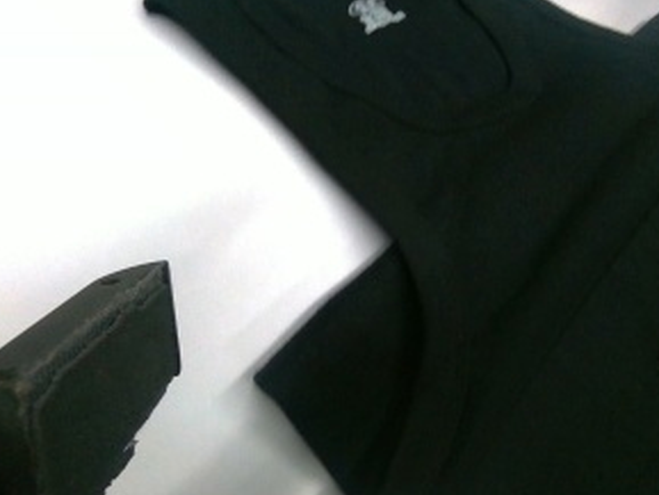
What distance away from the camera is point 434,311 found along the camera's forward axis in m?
0.191

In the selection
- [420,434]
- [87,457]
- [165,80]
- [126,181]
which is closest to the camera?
[87,457]

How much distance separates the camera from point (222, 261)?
0.630 feet

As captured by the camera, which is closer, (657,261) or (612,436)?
(612,436)

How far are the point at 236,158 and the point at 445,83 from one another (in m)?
0.120

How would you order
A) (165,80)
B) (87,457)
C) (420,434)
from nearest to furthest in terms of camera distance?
(87,457) → (420,434) → (165,80)

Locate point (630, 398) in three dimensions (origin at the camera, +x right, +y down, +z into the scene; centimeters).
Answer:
(12.2, 6.1, 18.9)

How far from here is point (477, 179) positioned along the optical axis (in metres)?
0.228

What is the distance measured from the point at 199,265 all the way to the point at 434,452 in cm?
10.8

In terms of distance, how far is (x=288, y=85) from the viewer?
237 millimetres

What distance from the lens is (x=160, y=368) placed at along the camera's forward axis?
8.8 cm

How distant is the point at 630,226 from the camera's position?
0.226 meters

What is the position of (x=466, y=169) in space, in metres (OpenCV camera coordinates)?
(0.065, -0.037, 0.230)

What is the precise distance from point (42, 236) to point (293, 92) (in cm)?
12.1

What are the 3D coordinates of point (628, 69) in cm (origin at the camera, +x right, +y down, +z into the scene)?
(18.4, -11.0, 28.7)

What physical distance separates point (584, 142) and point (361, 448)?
19.4 centimetres

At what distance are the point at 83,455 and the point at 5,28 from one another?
0.232m

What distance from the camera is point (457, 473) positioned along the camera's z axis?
16.5cm

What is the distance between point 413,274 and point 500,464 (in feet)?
0.249

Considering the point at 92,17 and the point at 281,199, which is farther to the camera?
the point at 92,17

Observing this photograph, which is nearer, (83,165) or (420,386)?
(420,386)

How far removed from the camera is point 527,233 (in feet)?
0.708

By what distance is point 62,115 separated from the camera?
0.698ft
